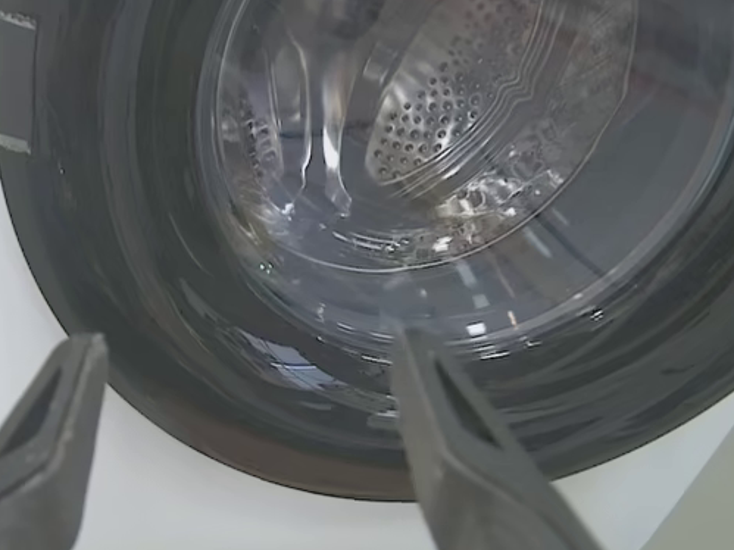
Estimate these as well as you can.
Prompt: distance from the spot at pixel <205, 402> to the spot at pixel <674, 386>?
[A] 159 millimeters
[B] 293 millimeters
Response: [B] 293 millimeters

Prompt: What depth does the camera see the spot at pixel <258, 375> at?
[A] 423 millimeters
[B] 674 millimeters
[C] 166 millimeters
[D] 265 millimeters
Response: [A] 423 millimeters

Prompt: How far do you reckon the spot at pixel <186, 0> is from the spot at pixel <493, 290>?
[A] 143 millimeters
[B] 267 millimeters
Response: [B] 267 millimeters

